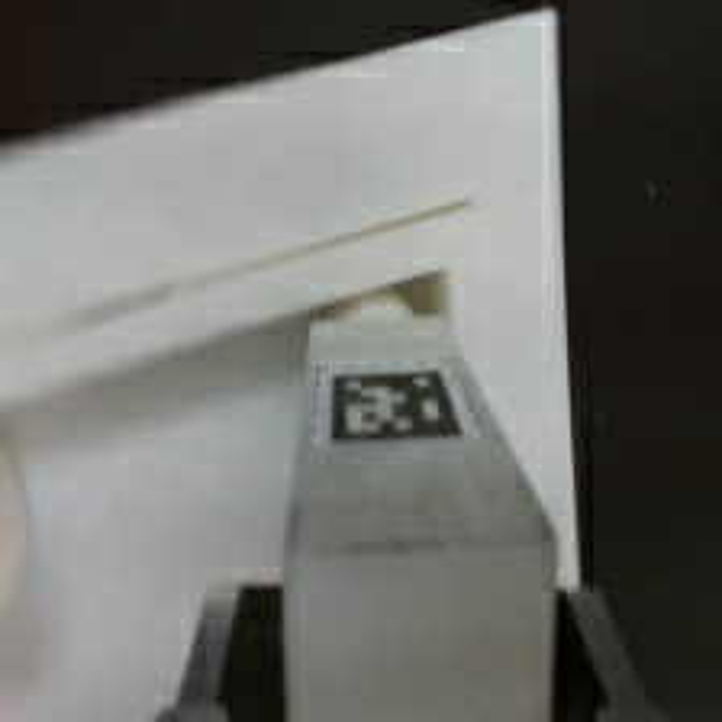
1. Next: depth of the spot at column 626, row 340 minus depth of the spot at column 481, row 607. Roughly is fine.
About 4 inches.
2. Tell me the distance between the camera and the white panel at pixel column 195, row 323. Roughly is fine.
About 4 inches.
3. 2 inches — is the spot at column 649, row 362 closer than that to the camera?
No.
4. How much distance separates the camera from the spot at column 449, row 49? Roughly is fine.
About 4 inches.
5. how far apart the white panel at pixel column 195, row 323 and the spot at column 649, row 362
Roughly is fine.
About 5 inches.
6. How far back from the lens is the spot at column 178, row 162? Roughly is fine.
About 4 inches.
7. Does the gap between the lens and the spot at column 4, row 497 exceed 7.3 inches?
No.
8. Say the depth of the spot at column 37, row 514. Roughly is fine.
About 6 inches.
